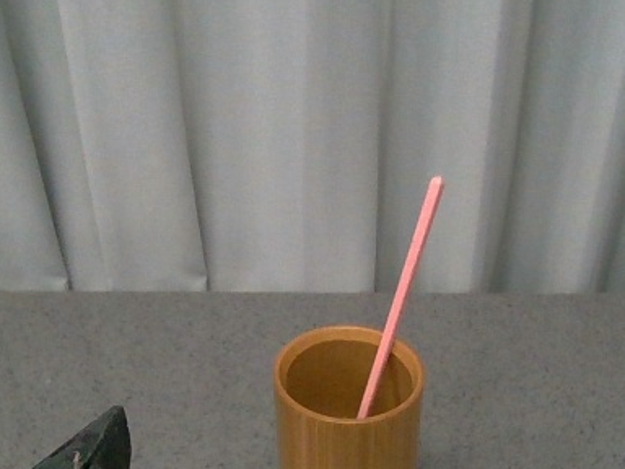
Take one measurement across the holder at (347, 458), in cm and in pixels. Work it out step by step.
Actual size ~ 7.5 cm
Edge pixels: (280, 452), (417, 452)
Size in the image = 417 - 280 = 137 px
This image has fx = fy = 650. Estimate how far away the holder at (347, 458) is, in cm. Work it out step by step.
Depth = focal length * actual size / size in the image = 650 * 7.5 / 137 = 35.6 cm
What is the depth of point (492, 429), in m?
0.495
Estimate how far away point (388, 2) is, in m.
0.556
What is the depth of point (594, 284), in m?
0.685
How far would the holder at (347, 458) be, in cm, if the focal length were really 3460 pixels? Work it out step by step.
Depth = focal length * actual size / size in the image = 3460 * 7.5 / 137 = 189.4 cm
